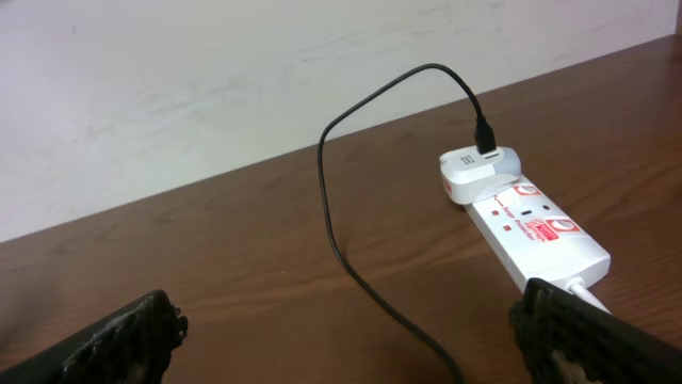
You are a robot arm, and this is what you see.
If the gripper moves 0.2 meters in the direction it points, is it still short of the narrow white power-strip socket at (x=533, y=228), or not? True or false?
false

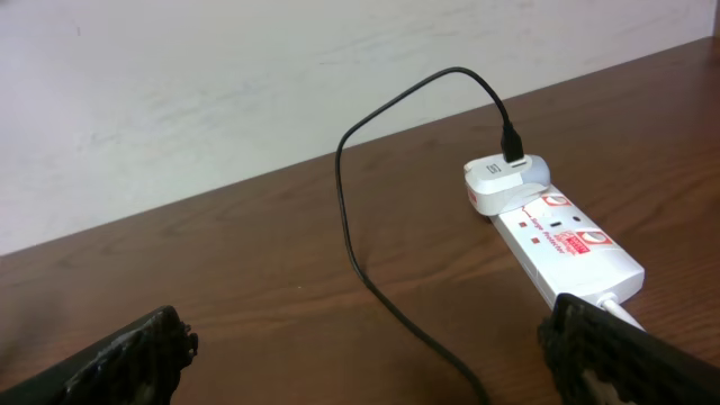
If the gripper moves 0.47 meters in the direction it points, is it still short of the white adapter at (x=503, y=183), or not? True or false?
false

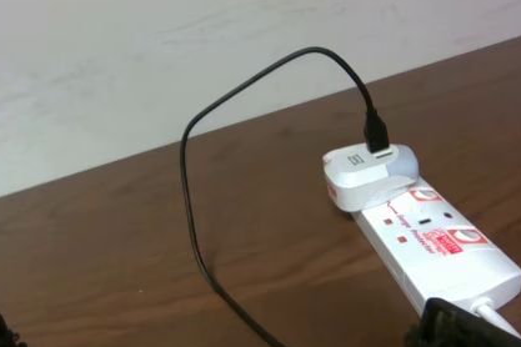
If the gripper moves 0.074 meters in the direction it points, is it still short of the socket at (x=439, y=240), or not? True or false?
true

